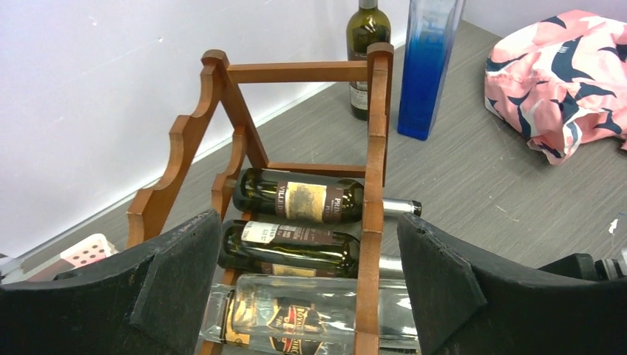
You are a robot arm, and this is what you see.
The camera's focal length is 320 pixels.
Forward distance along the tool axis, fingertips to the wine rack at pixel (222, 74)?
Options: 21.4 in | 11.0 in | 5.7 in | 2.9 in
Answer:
11.0 in
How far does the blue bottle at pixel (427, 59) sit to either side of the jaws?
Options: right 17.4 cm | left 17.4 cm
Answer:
right 17.4 cm
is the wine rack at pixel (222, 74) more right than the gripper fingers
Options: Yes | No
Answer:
No
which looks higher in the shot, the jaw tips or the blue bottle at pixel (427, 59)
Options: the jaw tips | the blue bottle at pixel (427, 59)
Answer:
the blue bottle at pixel (427, 59)
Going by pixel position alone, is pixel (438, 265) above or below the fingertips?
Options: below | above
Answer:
below
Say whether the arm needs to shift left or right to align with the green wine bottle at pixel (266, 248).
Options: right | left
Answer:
left
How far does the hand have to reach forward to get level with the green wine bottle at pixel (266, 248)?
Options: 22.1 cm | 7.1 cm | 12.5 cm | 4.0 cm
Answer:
12.5 cm
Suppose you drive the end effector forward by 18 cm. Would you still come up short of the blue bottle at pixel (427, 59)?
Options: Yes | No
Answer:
Yes
